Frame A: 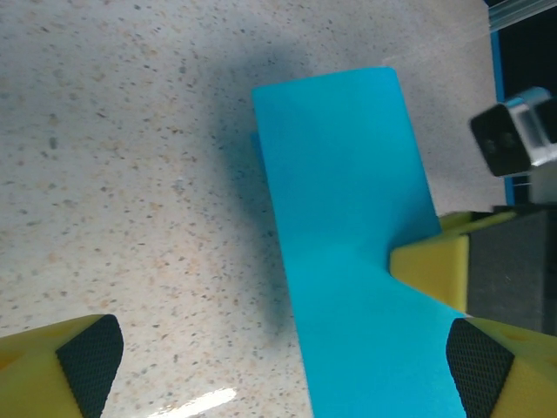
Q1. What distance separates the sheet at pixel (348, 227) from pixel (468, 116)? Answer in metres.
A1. 0.464 metres.

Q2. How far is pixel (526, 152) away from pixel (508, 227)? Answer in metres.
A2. 0.060 metres.

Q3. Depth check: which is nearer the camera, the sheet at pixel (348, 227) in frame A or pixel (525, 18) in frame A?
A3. The sheet at pixel (348, 227) in frame A.

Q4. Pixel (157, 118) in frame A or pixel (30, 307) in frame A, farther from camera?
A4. Pixel (157, 118) in frame A.

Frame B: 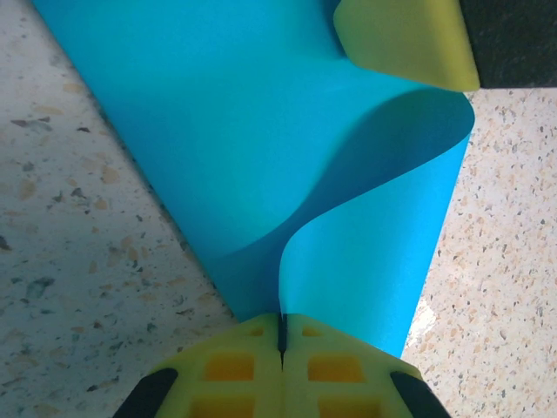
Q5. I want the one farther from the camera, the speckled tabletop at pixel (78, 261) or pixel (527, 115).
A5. Pixel (527, 115).

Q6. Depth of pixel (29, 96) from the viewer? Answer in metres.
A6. 0.070 metres.

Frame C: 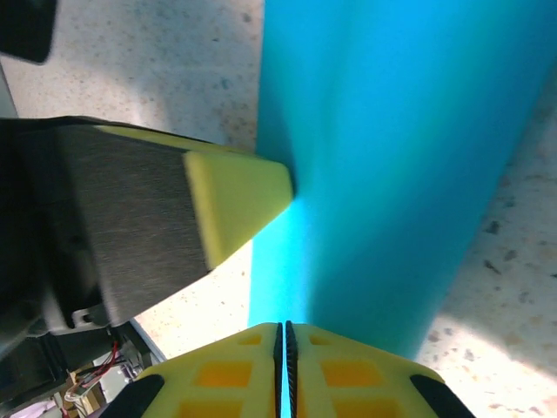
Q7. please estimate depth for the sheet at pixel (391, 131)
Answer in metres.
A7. 0.089 metres.

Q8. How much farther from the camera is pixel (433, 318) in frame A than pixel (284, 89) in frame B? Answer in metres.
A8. 0.085 metres.

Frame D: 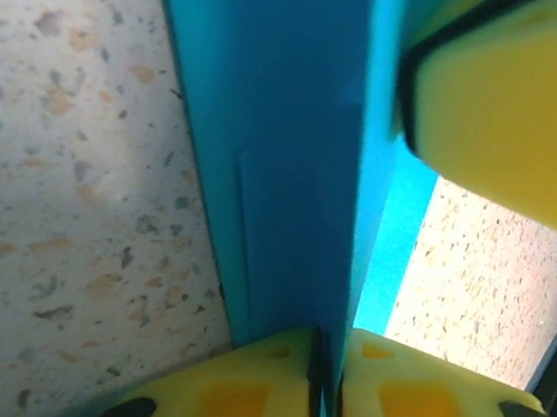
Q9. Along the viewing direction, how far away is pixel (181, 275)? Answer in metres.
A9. 0.073 metres.

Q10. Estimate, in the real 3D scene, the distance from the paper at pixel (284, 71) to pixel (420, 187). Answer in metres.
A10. 0.061 metres.

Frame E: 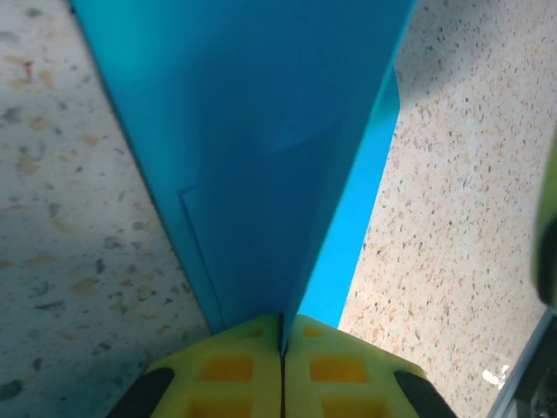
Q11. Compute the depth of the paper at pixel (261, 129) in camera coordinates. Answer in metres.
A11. 0.085 metres.

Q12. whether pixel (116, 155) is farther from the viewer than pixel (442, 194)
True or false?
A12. False.

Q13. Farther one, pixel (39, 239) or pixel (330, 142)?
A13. Pixel (330, 142).

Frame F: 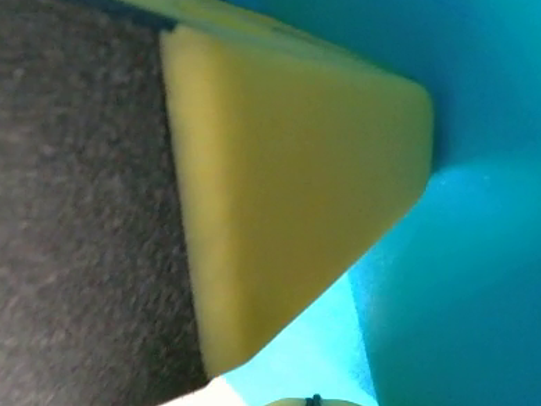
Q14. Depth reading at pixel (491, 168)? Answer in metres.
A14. 0.070 metres.

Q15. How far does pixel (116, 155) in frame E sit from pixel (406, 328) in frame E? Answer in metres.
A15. 0.129 metres.

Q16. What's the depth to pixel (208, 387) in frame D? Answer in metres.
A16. 0.071 metres.

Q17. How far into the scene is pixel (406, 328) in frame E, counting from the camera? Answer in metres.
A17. 0.142 metres.

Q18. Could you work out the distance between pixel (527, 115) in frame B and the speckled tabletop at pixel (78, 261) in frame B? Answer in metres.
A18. 0.164 metres.

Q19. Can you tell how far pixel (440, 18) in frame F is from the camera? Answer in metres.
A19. 0.069 metres.

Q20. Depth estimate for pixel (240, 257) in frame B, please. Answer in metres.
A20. 0.091 metres.

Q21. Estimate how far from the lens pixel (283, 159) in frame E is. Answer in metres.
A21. 0.089 metres.

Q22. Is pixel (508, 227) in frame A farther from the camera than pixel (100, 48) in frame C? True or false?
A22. False.

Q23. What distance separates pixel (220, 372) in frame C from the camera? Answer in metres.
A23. 0.068 metres.

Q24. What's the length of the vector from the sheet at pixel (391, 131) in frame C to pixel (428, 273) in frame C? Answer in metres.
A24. 0.040 metres.

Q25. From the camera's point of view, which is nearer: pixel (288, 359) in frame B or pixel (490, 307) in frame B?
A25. Pixel (288, 359) in frame B.

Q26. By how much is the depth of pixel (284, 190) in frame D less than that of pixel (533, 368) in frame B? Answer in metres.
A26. 0.088 metres.

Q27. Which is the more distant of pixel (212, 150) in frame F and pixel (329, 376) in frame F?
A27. Pixel (329, 376) in frame F.

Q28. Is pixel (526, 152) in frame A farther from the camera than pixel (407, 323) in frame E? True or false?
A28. True.

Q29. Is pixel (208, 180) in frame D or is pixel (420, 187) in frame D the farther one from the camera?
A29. Pixel (420, 187) in frame D.

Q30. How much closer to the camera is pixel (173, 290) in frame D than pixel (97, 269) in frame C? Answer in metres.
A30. 0.024 metres.

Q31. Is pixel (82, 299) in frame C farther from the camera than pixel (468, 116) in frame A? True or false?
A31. False.

